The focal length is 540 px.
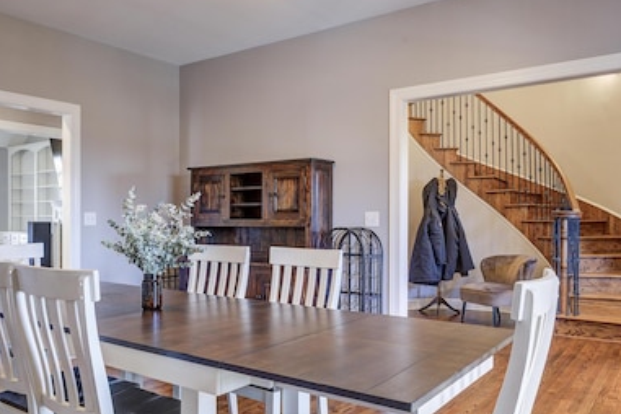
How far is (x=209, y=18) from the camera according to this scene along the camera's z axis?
13.4 ft

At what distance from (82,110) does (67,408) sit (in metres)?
3.31

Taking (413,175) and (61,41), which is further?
(413,175)

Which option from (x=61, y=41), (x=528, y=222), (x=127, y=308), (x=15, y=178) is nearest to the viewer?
(x=127, y=308)

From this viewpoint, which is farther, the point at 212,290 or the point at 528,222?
the point at 528,222

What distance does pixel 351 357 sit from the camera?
1.56 m

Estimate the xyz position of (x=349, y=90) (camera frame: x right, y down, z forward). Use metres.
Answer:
(0.29, -0.89, 4.30)

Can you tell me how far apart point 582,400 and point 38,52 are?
14.8 ft

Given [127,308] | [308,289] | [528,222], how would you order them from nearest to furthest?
[127,308] → [308,289] → [528,222]

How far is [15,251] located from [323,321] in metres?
2.00

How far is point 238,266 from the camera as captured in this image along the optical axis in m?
3.06

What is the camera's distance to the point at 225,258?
3077 mm

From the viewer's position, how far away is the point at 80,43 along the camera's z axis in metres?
4.38

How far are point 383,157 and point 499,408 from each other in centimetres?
294

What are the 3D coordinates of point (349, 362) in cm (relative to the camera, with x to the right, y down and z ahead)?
(11, 44, 151)

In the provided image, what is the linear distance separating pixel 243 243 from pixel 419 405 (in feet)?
12.0

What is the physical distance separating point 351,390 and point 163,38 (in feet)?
12.9

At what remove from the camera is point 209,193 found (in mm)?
4726

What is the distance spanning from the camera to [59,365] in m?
1.62

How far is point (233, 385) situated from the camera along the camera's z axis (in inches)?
61.3

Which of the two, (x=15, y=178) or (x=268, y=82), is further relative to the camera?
(x=15, y=178)

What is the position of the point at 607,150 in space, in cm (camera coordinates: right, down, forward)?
(358, -66, 705)

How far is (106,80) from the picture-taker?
180 inches
